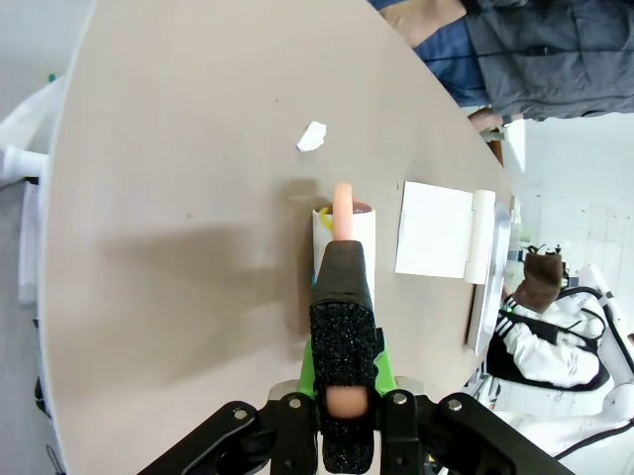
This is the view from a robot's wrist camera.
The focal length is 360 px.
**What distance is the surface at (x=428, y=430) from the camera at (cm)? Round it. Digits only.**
9

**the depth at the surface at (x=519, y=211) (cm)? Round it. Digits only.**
234

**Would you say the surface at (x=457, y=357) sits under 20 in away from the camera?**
No.

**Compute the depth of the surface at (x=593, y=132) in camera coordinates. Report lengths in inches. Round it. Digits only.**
102

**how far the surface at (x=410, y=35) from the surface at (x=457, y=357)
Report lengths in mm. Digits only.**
630

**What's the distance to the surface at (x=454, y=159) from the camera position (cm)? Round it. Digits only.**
53

